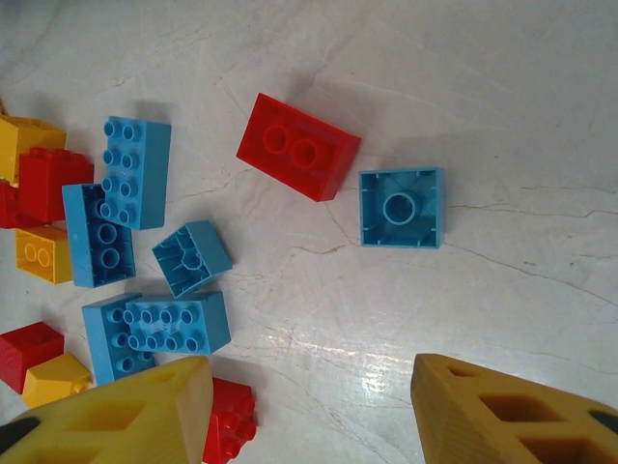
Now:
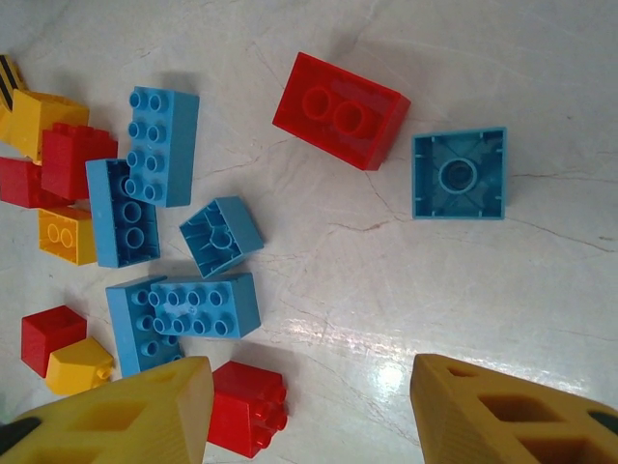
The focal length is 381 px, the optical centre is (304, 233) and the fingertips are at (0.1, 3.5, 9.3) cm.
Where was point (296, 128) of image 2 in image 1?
[257, 161]
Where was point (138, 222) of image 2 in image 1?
[114, 243]
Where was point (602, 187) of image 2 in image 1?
[525, 218]
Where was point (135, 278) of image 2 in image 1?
[111, 296]
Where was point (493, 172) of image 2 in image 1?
[430, 206]
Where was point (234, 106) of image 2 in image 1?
[203, 136]
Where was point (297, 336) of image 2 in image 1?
[265, 351]
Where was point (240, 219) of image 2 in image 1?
[210, 242]
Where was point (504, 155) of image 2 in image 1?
[438, 191]
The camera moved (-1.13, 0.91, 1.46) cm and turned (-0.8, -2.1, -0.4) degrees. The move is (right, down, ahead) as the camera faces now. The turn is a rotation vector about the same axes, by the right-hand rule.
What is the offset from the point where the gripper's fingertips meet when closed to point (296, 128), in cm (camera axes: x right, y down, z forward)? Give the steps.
Same point in image 1: (257, 161)
Lens distortion: small
Without the rotation = (257, 161) rotated by (0.8, 2.1, 0.4) degrees = (272, 155)
Disparity in y = 155 - 128 = 27 px
Pixels from centre = 155 - 233 = -78 px
Depth = (focal length * move down - pixels from centre * move ahead) / disparity = (381 * 0.91 - (-78) * 1.46) / 27 = (346.71 - (-113.88)) / 27 = 460.59 / 27 = 17.1 cm
Right of the camera = (x - centre x) * depth / focal length = (296 - 304) * 17.1 / 381 = -0.4 cm
Down from the camera = (y - centre y) * depth / focal length = (128 - 233) * 17.1 / 381 = -4.7 cm
From the fingertips = (right, down, depth) - fingertips = (-0.4, -4.7, 17.1) - (0.1, 3.5, 9.3) = (-0.5, -8.2, 7.8) cm
Between the fingers? no
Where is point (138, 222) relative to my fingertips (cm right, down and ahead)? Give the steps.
Same point in image 1: (114, 243)
Lens distortion: small
Without the rotation = (114, 243) rotated by (0.8, 2.1, 0.4) degrees = (131, 236)
Disparity in y = 236 - 222 = 14 px
Pixels from centre = 236 - 233 = 3 px
Depth = (focal length * move down - pixels from centre * move ahead) / disparity = (381 * 0.91 - 3 * 1.46) / 14 = (346.71 - 4.38) / 14 = 342.33 / 14 = 24.5 cm
Right of the camera = (x - centre x) * depth / focal length = (138 - 304) * 24.5 / 381 = -10.7 cm
Down from the camera = (y - centre y) * depth / focal length = (222 - 233) * 24.5 / 381 = -0.7 cm
From the fingertips = (right, down, depth) - fingertips = (-10.7, -0.7, 24.5) - (0.1, 3.5, 9.3) = (-10.8, -4.2, 15.2) cm
Between the fingers? no
